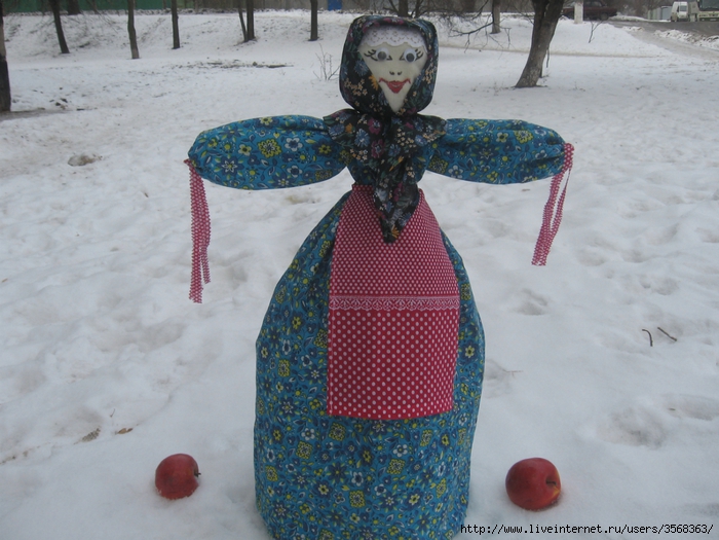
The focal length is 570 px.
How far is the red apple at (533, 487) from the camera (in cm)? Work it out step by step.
Opposite edges: (505, 484), (561, 484)
Actual size ~ 18.8 cm
Size in the image = 561 - 505 = 56 px
Depth = focal length * actual size / size in the image = 570 * 18.8 / 56 = 191.4 cm
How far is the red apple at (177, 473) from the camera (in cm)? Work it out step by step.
Opposite edges: (177, 453), (177, 499)
Actual size ~ 16.0 cm
Size in the image = 499 - 453 = 46 px
Depth = focal length * actual size / size in the image = 570 * 16.0 / 46 = 198.3 cm
